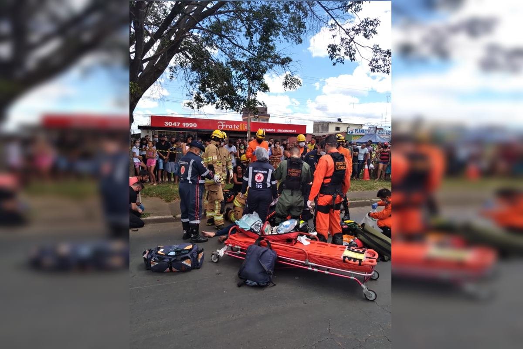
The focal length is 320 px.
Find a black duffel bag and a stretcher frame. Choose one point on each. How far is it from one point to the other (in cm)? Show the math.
Black duffel bag: at (173, 258), depth: about 363.0 cm
Stretcher frame: at (303, 262), depth: about 342.5 cm
Difference in the image plane: about 144.5 cm
Depth difference = 363.0 - 342.5 = 20.5 cm
Total distance = sqrt(difference in the image plane^2 + depth difference^2) = sqrt(144.5^2 + 20.5^2) = 145.9 cm
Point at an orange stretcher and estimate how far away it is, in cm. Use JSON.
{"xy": [311, 258], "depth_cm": 342.2}
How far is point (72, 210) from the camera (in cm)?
127.3
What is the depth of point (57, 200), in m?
1.27
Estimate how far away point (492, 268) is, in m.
1.26
